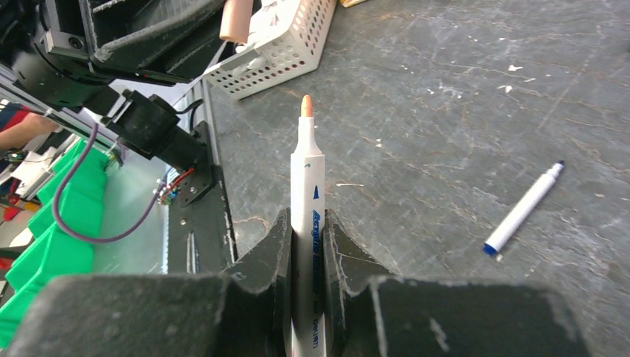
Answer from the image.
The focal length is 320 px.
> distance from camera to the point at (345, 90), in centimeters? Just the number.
43.0
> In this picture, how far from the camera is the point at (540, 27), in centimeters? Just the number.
30.4
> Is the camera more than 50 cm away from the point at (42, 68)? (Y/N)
N
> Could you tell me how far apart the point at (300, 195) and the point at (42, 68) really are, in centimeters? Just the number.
22.2
